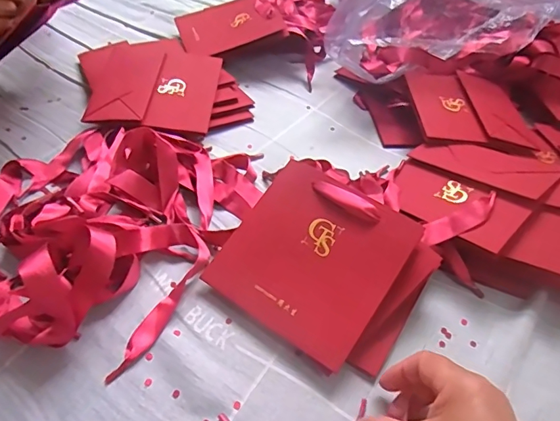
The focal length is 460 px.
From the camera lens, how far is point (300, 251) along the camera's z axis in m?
0.392

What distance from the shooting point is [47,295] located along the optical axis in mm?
335

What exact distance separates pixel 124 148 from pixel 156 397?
253 millimetres

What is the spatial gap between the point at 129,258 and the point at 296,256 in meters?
0.140

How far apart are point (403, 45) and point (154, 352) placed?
0.460 m

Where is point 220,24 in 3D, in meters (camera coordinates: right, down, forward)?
(-0.089, -0.279, 0.691)

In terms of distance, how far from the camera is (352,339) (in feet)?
1.160

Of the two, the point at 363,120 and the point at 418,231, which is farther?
the point at 363,120

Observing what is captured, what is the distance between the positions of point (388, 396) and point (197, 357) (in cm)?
14.9

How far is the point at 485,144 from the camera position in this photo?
20.71 inches

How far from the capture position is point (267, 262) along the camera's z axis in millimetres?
392

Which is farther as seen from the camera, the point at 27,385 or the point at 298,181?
the point at 298,181

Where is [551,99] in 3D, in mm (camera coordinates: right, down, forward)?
(365, -150, 620)

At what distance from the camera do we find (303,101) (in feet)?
2.048

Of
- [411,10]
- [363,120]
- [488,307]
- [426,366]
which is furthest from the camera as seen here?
[411,10]

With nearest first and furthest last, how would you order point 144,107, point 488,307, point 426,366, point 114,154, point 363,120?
1. point 426,366
2. point 488,307
3. point 114,154
4. point 144,107
5. point 363,120

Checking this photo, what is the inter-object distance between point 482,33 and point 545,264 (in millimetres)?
369

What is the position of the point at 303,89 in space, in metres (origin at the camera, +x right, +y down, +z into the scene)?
(0.034, -0.169, 0.645)

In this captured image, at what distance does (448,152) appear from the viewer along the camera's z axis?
50.7 cm

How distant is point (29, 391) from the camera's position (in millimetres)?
340

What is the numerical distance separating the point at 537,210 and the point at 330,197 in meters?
0.195

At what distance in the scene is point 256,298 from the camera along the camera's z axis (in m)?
0.379
